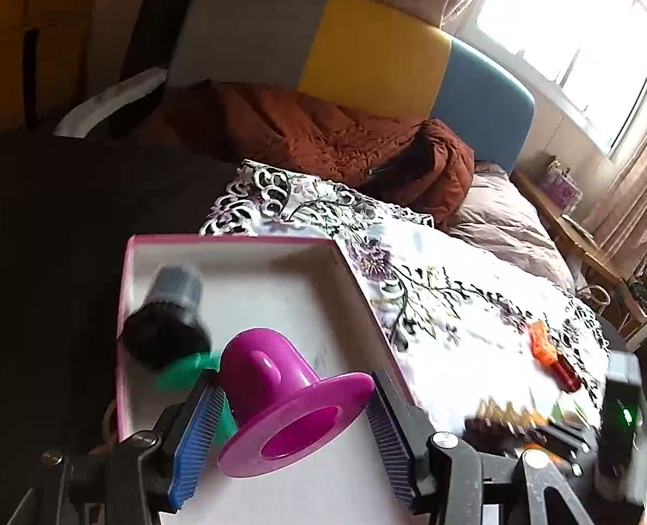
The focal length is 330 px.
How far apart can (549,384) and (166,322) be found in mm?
462

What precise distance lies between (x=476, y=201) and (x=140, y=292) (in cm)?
73.3

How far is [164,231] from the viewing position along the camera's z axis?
0.295 meters

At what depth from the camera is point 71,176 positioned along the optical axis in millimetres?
307

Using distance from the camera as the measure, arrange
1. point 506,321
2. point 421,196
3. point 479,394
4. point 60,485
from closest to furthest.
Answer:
point 60,485 → point 479,394 → point 506,321 → point 421,196

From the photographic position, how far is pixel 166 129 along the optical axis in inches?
24.84

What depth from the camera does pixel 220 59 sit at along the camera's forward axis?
752mm

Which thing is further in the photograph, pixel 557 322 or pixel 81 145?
pixel 557 322

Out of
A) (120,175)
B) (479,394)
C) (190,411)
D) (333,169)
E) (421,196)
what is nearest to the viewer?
(190,411)

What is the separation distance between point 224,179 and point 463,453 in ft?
1.284

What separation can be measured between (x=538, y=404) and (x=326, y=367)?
0.947 feet

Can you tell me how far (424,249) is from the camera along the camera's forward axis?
1.422 feet

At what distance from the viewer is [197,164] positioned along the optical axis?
39.7 centimetres

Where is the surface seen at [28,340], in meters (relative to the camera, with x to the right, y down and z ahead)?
(-0.220, 0.054, 0.166)

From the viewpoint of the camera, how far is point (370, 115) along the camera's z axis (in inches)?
31.18

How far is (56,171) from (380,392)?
0.442 metres

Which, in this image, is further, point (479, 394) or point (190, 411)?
point (479, 394)

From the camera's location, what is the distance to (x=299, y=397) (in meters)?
0.079

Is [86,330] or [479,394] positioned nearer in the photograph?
[86,330]

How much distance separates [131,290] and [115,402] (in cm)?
8.8

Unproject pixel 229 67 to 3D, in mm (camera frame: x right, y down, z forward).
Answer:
(-243, -545, 765)

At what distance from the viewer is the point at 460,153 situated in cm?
71.6

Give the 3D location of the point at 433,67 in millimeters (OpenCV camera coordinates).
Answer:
(330, -571, 799)
